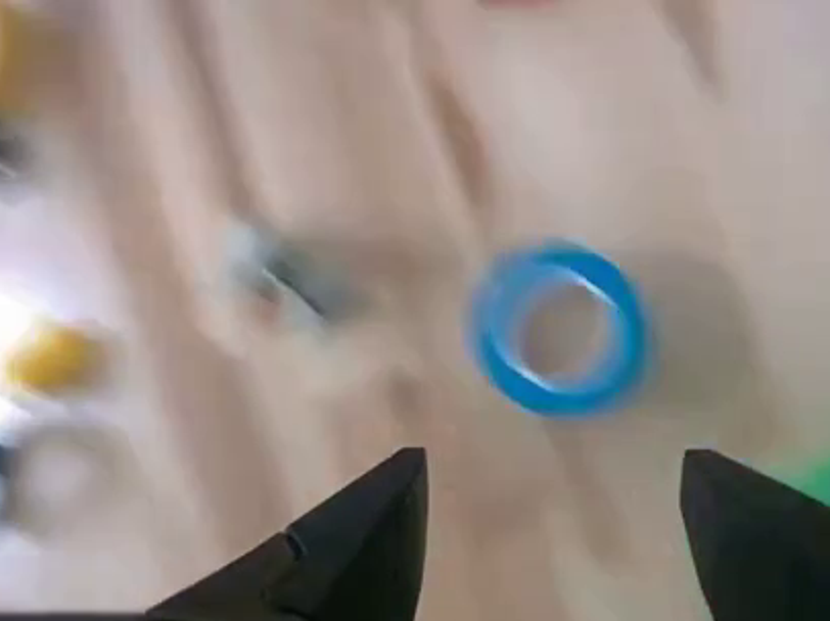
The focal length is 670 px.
The width across the blue tape roll at column 536, row 272 works out to 2.5 inches.
From the lens, the blue tape roll at column 536, row 272 is about 10.0 inches away.
